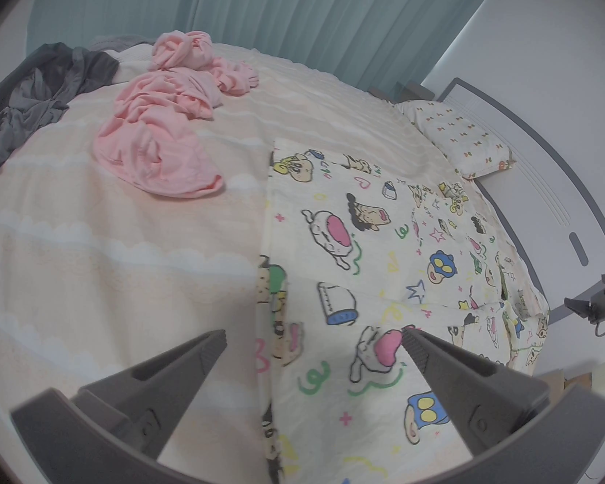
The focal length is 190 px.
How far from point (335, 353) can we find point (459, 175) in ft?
2.953

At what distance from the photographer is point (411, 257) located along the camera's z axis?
18.1 centimetres

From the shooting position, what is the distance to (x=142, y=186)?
0.119 m

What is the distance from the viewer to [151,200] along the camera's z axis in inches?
4.91

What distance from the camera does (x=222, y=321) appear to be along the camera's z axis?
0.101 meters

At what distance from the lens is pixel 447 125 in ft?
2.366

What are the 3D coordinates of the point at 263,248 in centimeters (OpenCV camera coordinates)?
(-2.7, 0.4, 12.9)

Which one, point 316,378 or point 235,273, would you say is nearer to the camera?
point 316,378

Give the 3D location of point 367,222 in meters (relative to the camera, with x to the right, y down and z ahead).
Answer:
(0.066, -0.020, 0.184)

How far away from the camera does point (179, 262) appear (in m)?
0.110

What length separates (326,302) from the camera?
11.1 centimetres

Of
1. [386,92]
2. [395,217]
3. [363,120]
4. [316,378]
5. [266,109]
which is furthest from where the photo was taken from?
[386,92]

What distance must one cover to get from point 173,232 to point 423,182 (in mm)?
412

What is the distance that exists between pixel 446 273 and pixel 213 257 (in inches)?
9.77

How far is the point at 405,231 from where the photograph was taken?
7.87 inches

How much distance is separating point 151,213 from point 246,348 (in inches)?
4.59

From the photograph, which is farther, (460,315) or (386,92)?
(386,92)

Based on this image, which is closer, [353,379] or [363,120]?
[353,379]

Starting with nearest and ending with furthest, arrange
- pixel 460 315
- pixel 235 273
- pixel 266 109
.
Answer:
1. pixel 235 273
2. pixel 460 315
3. pixel 266 109

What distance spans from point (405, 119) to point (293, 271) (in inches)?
42.79

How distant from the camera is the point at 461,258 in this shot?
0.735 ft

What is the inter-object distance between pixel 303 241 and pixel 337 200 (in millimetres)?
66

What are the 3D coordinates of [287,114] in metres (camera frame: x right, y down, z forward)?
(-0.027, -0.217, 0.284)
